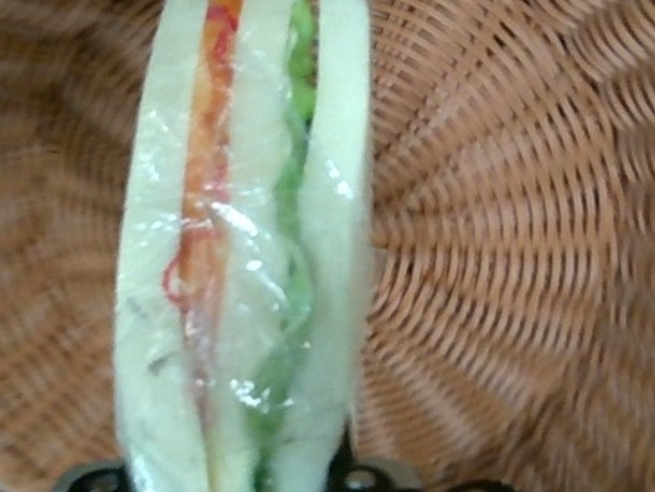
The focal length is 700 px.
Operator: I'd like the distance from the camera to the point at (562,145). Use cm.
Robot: 23.0 cm
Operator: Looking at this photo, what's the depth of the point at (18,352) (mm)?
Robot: 275 mm
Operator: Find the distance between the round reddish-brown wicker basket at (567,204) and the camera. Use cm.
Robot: 23.6 cm
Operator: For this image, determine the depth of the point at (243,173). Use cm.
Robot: 12.1 cm
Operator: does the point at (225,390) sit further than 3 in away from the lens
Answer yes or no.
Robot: Yes
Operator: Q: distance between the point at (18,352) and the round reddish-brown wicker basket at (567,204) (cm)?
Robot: 21.3 cm
